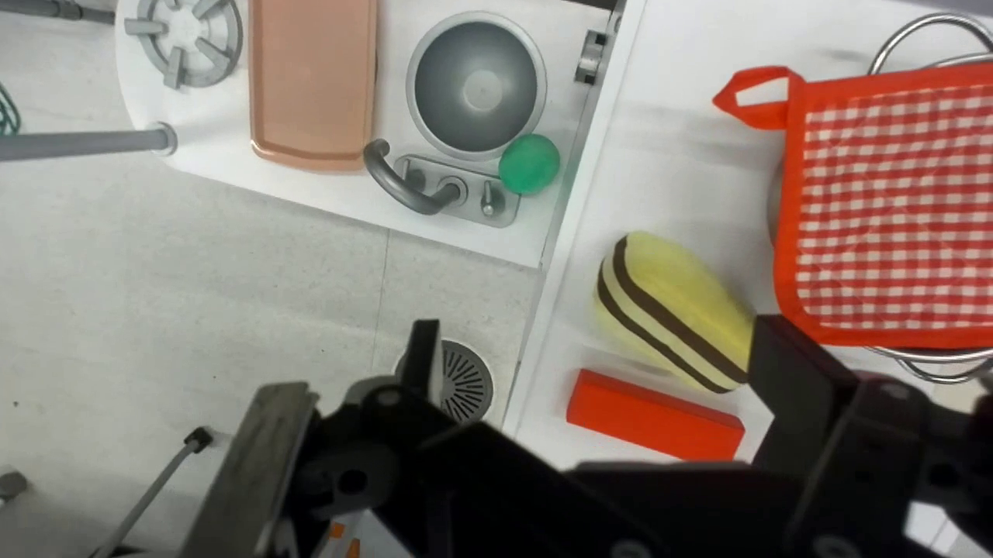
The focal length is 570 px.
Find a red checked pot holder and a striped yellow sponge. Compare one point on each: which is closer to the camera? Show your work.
Red checked pot holder: pixel (884, 239), depth ≈ 22.8 cm
Striped yellow sponge: pixel (670, 312), depth ≈ 25.8 cm
Depths: 22.8 < 25.8
Closer to the camera: red checked pot holder
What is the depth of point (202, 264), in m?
1.33
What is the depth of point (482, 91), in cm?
67.8
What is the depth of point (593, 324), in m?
0.32
